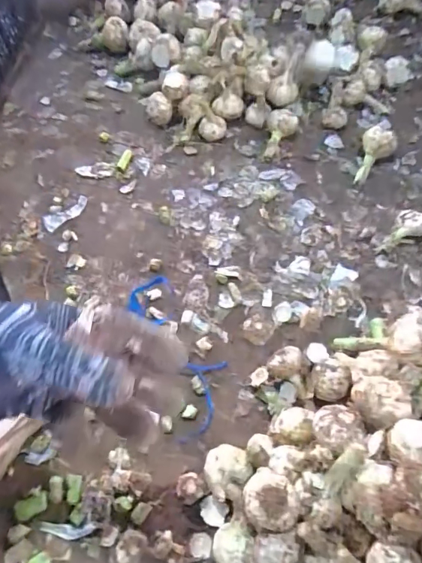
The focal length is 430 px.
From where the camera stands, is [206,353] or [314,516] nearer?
[314,516]

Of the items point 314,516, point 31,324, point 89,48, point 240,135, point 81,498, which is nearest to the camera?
point 31,324

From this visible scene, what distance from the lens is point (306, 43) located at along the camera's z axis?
2.757ft

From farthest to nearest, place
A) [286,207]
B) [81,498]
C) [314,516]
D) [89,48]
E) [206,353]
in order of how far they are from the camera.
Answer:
[89,48]
[286,207]
[206,353]
[81,498]
[314,516]

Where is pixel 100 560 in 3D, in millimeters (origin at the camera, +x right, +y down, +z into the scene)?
(-137, 341, 511)

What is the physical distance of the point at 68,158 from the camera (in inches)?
30.39

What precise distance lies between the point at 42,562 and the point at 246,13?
1153 mm

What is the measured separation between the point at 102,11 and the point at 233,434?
96.9 cm

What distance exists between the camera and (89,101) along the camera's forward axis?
87.4cm

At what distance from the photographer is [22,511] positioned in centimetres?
51.9

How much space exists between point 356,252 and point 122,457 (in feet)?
1.555

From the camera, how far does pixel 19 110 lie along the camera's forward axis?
875 millimetres

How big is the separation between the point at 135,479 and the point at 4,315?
1.300 ft

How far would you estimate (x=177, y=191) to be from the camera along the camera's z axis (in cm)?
76.7

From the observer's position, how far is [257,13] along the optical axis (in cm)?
103.4

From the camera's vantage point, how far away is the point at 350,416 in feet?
1.663

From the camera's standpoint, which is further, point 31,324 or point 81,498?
point 81,498

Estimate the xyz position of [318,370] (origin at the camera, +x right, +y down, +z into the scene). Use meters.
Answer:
(0.140, 0.119, 0.585)

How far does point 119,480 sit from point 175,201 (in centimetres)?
46.0

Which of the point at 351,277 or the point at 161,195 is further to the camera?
the point at 161,195

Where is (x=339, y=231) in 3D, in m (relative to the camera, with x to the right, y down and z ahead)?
(0.209, -0.083, 0.731)

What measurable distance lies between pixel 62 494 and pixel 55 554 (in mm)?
66

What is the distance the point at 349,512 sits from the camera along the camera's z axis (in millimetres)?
477
